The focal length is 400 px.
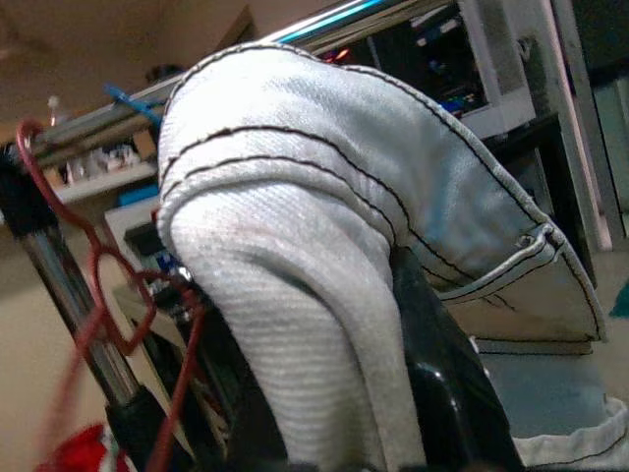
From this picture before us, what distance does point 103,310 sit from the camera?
30.5 cm

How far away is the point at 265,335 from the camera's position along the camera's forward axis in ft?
0.26

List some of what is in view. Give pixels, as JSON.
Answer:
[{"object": "white fabric", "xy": [294, 246]}]

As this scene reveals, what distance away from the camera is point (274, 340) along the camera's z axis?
0.262 ft

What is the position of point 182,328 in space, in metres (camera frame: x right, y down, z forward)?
(-0.257, 0.175, 0.754)

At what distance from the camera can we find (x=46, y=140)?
0.27m

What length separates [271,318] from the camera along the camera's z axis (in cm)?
7.9

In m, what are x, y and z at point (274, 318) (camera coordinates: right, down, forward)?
(-0.009, 0.016, 0.079)

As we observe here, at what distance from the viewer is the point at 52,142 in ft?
0.87

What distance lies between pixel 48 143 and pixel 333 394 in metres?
0.28

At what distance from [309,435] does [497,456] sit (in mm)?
37

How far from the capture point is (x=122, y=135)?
27.2cm

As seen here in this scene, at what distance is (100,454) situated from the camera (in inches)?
37.06
